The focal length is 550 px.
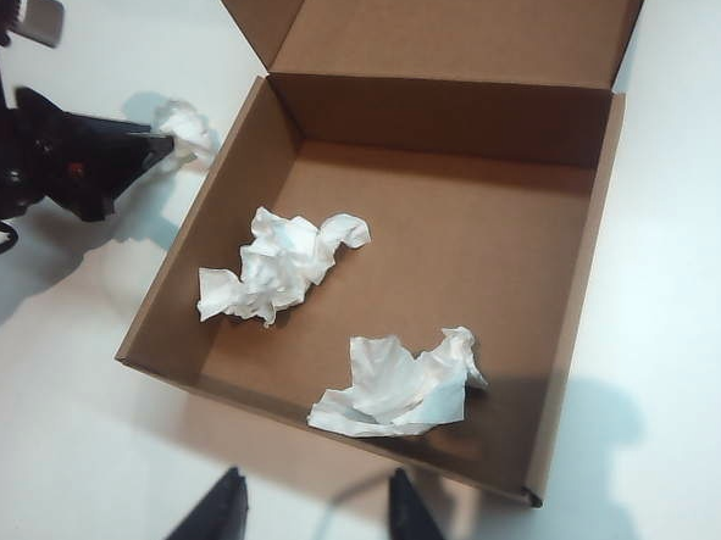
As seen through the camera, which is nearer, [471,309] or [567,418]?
[567,418]

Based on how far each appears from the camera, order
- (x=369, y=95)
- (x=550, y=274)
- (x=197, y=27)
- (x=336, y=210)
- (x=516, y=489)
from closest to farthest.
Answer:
1. (x=516, y=489)
2. (x=550, y=274)
3. (x=369, y=95)
4. (x=336, y=210)
5. (x=197, y=27)

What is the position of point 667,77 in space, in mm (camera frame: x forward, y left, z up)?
(316, -176, 110)

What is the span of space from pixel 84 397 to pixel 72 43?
358 millimetres

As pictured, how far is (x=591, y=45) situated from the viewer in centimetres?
26.8

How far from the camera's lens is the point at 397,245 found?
323mm

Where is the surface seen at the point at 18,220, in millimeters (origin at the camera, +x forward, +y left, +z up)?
(444, 268, 39)

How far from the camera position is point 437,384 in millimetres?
235

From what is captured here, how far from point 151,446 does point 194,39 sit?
0.333 m

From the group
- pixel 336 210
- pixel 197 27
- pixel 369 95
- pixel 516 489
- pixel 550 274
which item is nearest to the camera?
pixel 516 489

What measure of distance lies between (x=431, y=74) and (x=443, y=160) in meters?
0.060

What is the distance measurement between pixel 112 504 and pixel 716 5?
0.453 metres

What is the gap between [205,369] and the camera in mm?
326

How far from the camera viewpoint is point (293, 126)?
367mm

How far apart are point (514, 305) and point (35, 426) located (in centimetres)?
30.2

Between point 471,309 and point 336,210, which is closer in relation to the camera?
point 471,309

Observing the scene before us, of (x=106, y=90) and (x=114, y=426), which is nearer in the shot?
(x=114, y=426)

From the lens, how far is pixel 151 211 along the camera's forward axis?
0.402 metres

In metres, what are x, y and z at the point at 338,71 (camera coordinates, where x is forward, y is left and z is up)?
(0.315, 0.012, 0.112)

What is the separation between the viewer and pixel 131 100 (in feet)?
1.525

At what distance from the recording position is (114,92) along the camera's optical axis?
47.7 cm

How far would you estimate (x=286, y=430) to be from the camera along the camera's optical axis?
0.979 feet

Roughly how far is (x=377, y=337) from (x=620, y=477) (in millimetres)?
132
